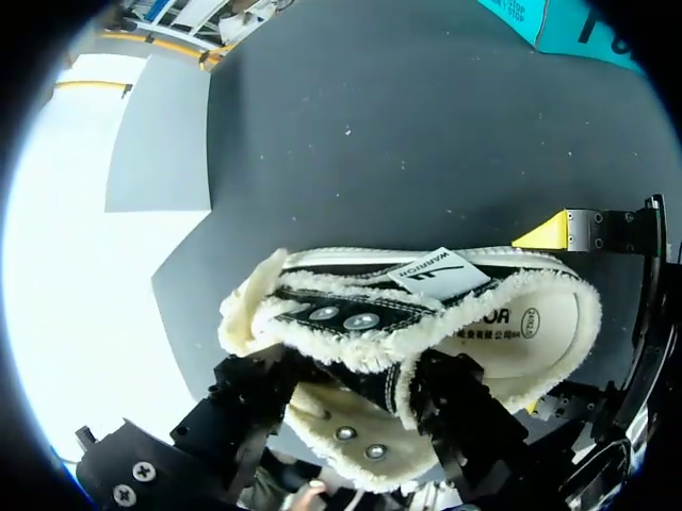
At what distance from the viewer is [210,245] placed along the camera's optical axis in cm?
23.9

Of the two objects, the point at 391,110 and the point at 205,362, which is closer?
the point at 391,110

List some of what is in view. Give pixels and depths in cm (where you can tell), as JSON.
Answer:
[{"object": "cream insole", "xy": [512, 336], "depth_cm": 9.5}, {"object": "white tag", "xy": [437, 275]}]

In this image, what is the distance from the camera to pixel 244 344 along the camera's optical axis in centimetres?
10.9

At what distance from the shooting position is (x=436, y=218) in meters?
0.134

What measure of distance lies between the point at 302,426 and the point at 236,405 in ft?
0.148

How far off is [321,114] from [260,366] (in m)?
0.184

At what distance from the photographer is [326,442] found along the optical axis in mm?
79

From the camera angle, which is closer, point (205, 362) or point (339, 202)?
point (339, 202)

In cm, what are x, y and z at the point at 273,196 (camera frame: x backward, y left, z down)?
(-18.6, 6.9, -6.0)

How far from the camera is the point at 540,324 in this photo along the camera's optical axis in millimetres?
86

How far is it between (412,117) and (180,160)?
25.9 centimetres

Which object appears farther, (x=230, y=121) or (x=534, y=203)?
(x=230, y=121)

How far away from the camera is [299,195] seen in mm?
174

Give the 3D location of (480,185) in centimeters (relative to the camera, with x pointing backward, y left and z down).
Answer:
(-11.8, -8.1, -4.9)

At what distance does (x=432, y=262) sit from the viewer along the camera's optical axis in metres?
0.104

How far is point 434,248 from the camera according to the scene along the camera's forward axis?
137 millimetres

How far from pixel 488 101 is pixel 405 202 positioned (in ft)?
0.333
